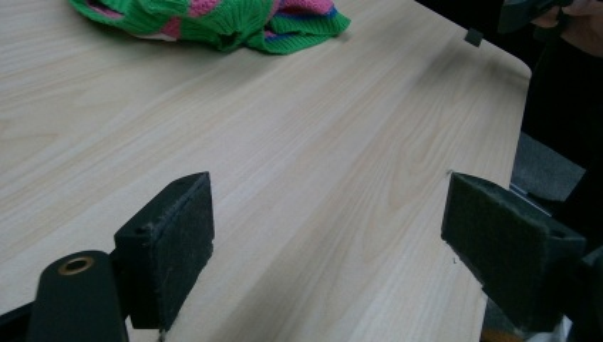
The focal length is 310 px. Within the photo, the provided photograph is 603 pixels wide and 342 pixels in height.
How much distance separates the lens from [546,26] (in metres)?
0.287

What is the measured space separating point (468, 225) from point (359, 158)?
0.425 ft

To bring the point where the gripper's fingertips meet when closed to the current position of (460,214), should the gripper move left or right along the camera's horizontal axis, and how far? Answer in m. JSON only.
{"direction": "right", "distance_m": 0.036}

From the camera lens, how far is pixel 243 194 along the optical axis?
17.1 cm

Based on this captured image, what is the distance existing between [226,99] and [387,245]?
0.141 m

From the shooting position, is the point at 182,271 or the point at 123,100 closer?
the point at 182,271

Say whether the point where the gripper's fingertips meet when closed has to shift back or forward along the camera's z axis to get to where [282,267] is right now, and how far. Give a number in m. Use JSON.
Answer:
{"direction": "forward", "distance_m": 0.038}

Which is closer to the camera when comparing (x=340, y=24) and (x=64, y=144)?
(x=64, y=144)

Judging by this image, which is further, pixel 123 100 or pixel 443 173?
pixel 443 173

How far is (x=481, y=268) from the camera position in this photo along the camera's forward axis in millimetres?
80

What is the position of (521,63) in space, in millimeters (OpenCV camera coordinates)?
(285, -140, 397)

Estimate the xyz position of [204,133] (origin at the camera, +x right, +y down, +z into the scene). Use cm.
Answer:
(-6.0, -2.3, 18.9)

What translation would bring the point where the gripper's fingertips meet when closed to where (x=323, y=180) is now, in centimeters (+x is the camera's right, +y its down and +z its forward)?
(0.4, -0.2, 7.8)

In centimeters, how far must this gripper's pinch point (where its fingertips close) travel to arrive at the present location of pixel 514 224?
5.9

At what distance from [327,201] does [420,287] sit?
68mm

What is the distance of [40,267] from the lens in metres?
0.125

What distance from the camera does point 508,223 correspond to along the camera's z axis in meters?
0.071

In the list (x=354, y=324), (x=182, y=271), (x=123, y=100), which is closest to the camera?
(x=182, y=271)

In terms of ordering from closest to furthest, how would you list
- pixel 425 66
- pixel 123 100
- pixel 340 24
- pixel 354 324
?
pixel 354 324, pixel 123 100, pixel 340 24, pixel 425 66

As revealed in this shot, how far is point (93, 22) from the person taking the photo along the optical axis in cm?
22.2

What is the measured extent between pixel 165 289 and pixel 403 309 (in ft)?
0.416

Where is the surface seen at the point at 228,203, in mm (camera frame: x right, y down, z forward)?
(-39, 17, 165)

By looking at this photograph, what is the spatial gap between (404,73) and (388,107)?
0.065 metres

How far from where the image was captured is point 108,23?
0.669 ft

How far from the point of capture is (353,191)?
0.633 feet

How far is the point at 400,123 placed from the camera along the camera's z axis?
0.249 meters
